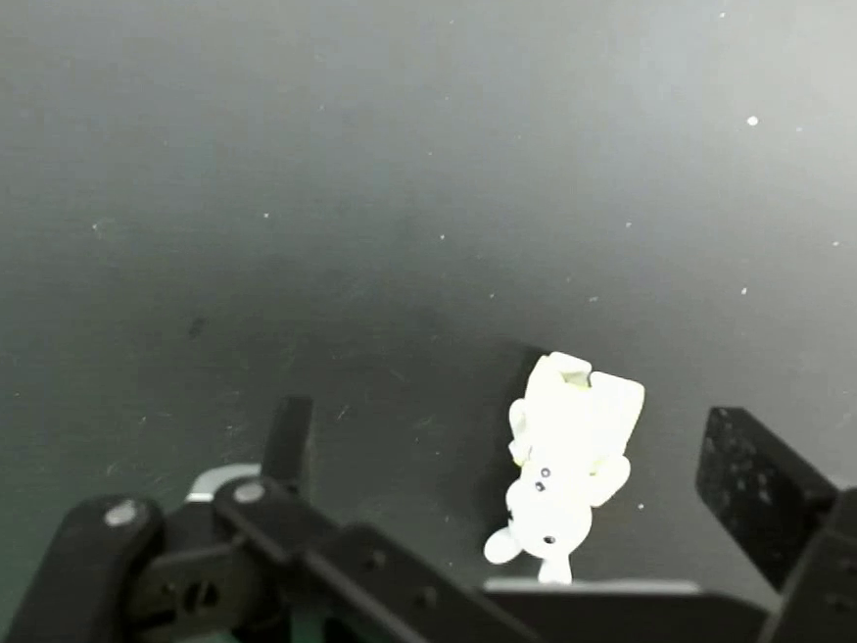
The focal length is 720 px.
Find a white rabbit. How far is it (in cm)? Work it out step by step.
Pixel: (568, 430)
Edge pixels: (512, 459), (625, 482)
Apparent size = √((625 − 512)² + (482 − 459)²) = 115 px
Physical size ≈ 4.2 cm
Distance = focal length × physical size / apparent size = 720 × 4.2 / 115 = 26.3 cm
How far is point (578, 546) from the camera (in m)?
0.302
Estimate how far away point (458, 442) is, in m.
0.289
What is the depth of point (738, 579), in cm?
30.3
